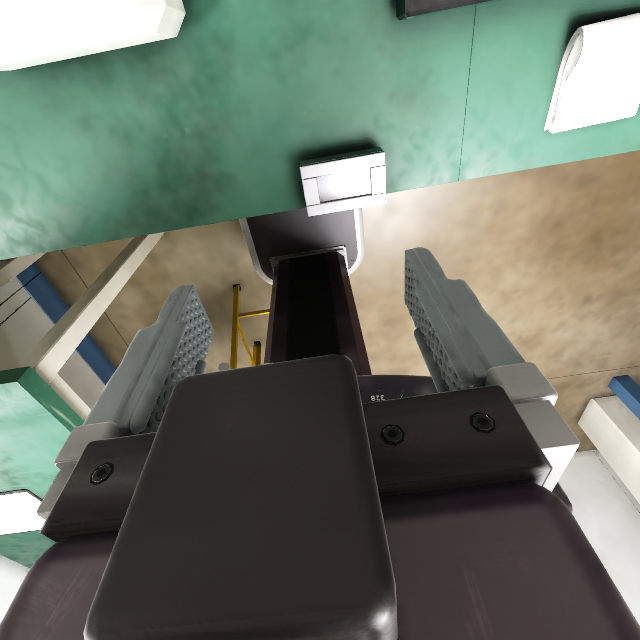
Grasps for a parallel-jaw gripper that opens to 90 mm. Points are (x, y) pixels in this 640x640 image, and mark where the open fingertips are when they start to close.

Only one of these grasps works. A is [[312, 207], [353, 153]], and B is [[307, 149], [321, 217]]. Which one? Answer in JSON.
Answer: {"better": "B", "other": "too_narrow"}

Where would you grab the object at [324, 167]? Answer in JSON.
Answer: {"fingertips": [[338, 144], [346, 212]]}

